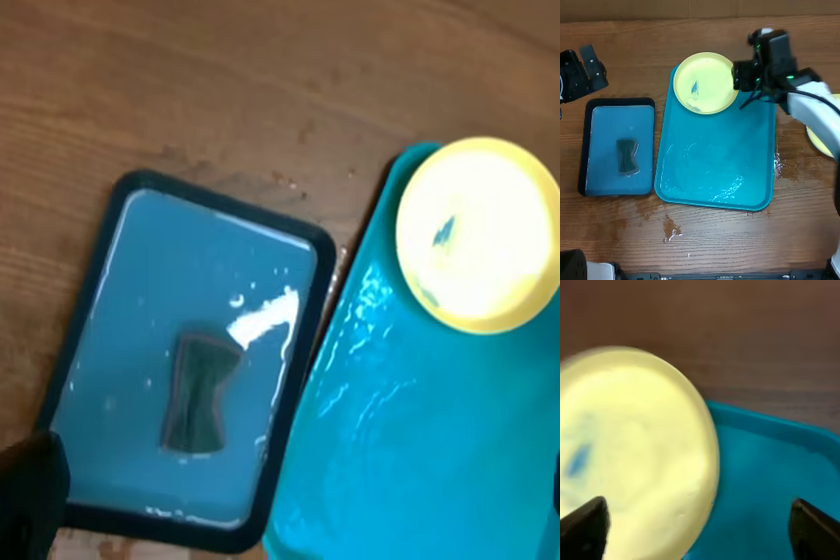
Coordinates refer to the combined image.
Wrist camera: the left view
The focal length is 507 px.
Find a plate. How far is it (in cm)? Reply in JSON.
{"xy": [482, 234], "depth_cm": 50.4}
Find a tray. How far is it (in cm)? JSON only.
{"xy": [467, 451], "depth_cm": 48.8}
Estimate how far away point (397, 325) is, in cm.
48.0
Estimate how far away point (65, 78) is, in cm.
42.1
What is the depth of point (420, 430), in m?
0.478
